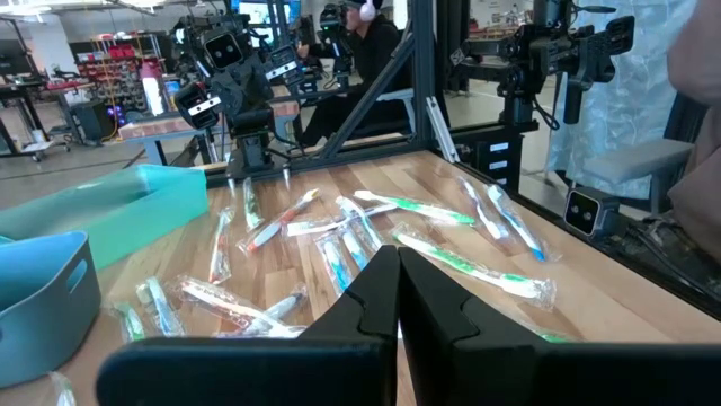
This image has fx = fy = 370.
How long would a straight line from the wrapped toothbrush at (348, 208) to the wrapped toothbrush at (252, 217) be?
Just about 155 millimetres.
